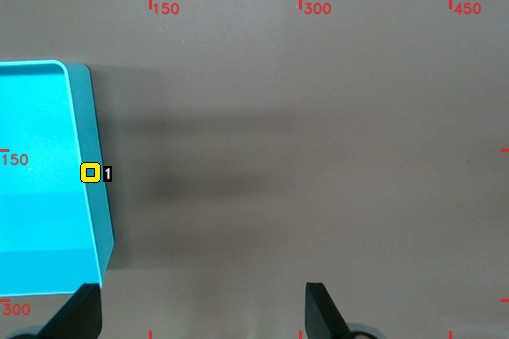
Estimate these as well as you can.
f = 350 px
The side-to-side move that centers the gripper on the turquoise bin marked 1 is 7.0in to the left.
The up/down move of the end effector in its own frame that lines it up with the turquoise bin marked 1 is 0.6in up.
